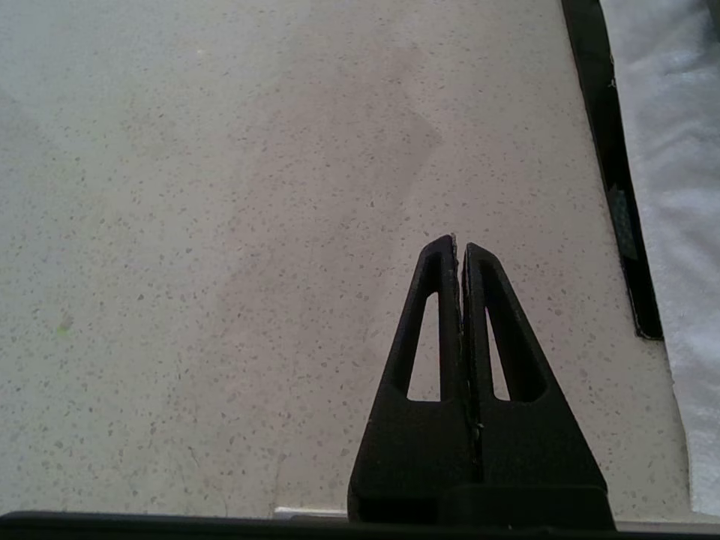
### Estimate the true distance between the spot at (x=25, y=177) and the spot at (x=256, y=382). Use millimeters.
~294 millimeters

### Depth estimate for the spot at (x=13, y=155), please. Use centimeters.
~45.8 centimeters

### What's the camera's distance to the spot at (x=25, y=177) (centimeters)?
~44.1 centimeters

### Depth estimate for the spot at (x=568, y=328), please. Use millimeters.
~307 millimeters

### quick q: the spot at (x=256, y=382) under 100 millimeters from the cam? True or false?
False

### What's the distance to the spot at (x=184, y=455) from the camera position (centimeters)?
~29.7 centimeters

